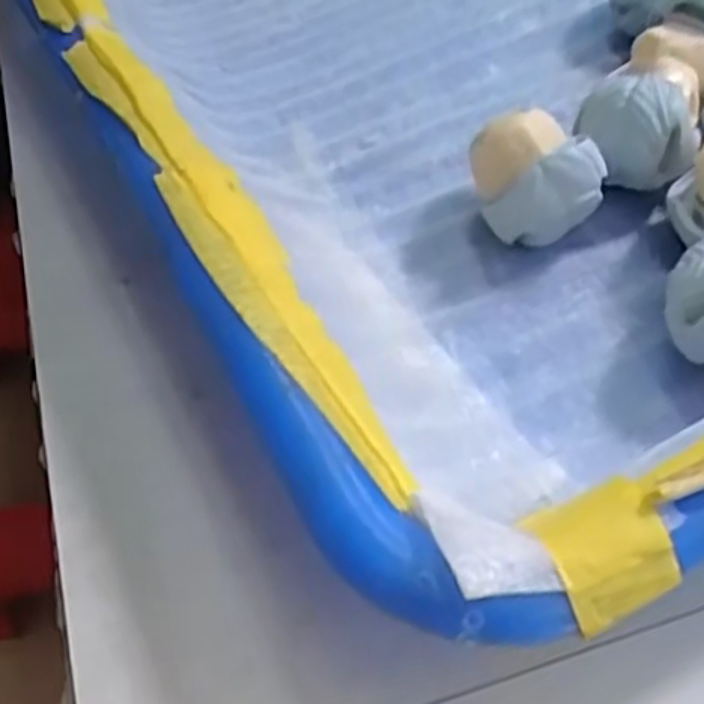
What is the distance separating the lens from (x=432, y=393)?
6.04 inches

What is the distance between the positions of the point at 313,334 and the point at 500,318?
0.05m

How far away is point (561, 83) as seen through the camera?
0.21 m

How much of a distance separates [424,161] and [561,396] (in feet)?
0.21

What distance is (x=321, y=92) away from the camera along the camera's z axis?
21.0 cm

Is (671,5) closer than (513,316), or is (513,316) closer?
(513,316)

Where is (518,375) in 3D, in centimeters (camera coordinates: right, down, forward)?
(3.0, 0.4, 16.1)

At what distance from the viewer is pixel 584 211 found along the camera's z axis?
167mm

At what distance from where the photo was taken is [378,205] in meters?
0.19

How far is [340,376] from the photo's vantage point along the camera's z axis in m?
0.13

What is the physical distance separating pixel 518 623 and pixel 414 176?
109mm

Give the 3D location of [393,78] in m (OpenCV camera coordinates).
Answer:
(0.010, -0.065, 0.210)

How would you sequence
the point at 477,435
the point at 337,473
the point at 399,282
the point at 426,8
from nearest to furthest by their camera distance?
the point at 337,473 → the point at 477,435 → the point at 399,282 → the point at 426,8

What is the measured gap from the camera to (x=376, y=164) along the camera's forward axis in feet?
0.63

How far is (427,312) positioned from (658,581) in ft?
0.23

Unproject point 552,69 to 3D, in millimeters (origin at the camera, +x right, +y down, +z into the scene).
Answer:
(48, -67, 211)

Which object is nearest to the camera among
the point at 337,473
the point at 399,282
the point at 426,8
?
the point at 337,473

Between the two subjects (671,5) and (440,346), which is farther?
(671,5)

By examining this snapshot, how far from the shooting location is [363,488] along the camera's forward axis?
12.1cm

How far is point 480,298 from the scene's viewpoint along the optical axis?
0.17m

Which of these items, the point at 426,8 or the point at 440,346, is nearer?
the point at 440,346

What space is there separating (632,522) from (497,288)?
6.7 cm
